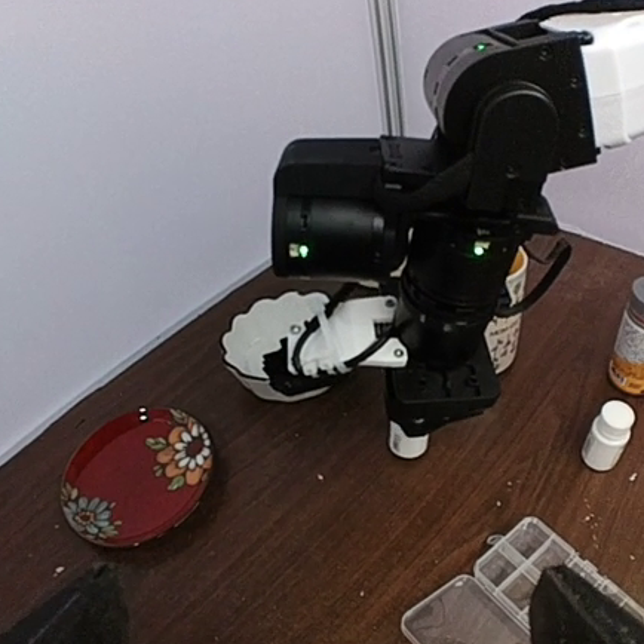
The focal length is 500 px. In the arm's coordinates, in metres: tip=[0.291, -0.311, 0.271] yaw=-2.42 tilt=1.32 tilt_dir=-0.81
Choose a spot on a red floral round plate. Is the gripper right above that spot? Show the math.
Red floral round plate: pixel (137, 475)
Going straight down, the gripper lands: below the image
Offset right in the image ~ -0.218 m
Offset up in the image ~ 0.220 m
Image right, in the arm's axes = (cos(yaw), sin(yaw)) = (cos(-2.42), sin(-2.42)) = (-0.751, -0.661)
Image up, in the arm's axes = (-sin(yaw), cos(yaw)) = (0.661, -0.751)
Move = offset right * image right + offset up * image up = -0.218 * (-0.751, -0.661) + 0.220 * (0.661, -0.751) = (0.309, -0.021) m
New position = tip + move = (0.291, -0.311) + (0.309, -0.021) = (0.600, -0.332) m
Length of the move = sqrt(0.309**2 + (-0.021)**2) = 0.310 m
Lined up (within 0.02 m)? 0.310 >= 0.02, so no
